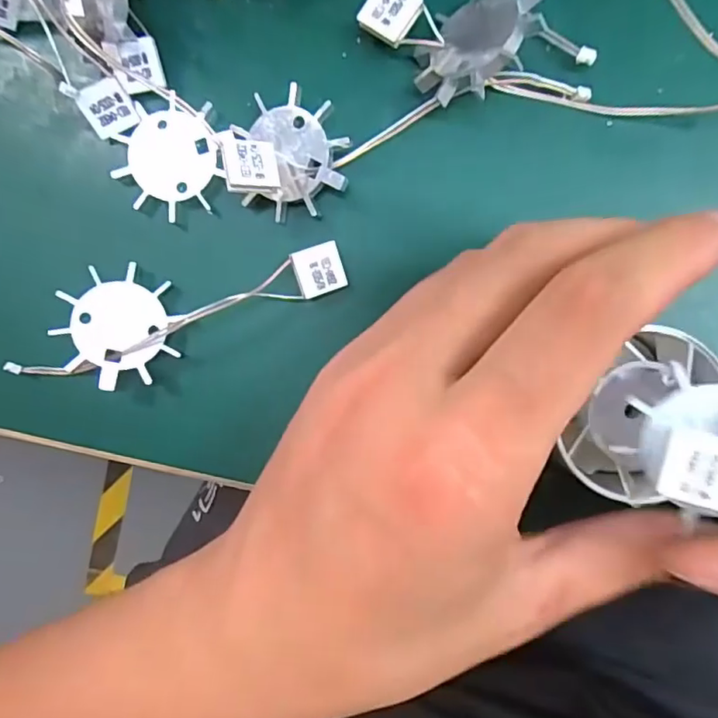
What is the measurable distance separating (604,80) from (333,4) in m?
0.092

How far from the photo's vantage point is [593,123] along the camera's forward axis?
19.0 cm

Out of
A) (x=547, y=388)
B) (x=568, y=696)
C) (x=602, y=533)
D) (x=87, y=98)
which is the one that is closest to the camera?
(x=547, y=388)

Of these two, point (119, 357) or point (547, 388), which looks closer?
point (547, 388)

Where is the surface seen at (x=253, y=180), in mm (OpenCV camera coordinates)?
(-31, -53, 169)

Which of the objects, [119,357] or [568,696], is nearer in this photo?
[119,357]

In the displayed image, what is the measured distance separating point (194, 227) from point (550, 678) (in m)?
0.291

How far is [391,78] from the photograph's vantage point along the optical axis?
191 mm

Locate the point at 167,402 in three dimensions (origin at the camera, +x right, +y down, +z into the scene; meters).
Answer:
(-0.066, 0.015, 0.199)

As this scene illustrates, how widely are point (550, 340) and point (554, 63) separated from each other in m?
0.123

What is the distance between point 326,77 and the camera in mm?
192

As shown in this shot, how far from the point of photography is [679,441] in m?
0.125

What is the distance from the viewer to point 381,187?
0.646 feet

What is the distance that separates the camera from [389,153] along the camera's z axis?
7.61 inches

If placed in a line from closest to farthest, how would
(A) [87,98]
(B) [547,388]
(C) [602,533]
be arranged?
(B) [547,388], (C) [602,533], (A) [87,98]

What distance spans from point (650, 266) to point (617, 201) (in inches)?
3.61

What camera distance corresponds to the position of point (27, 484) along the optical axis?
0.665m

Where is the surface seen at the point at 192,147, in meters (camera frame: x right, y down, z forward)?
(-0.055, -0.070, 0.189)

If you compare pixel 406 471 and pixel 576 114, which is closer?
pixel 406 471

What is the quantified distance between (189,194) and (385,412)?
0.112m

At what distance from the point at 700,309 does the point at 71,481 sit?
0.730m

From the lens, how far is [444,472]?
0.114 metres

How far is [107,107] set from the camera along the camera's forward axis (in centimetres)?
18.6
